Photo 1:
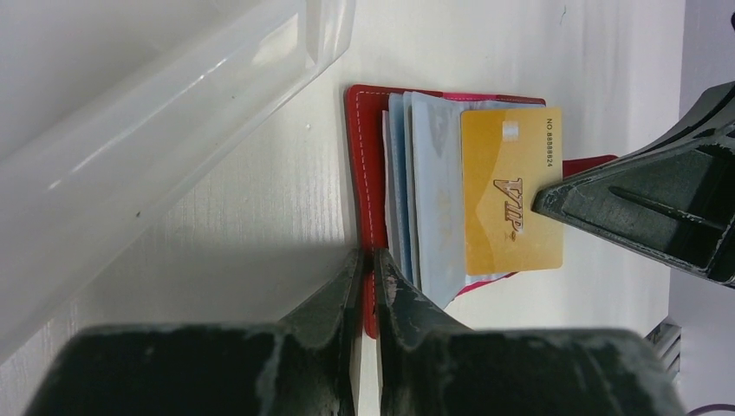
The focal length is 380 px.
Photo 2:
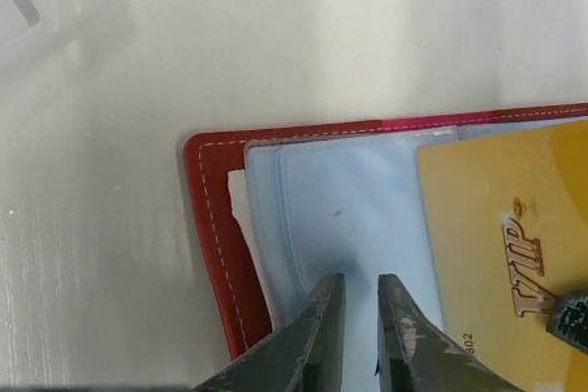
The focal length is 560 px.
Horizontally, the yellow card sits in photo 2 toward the right.
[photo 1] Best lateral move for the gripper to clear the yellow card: left.
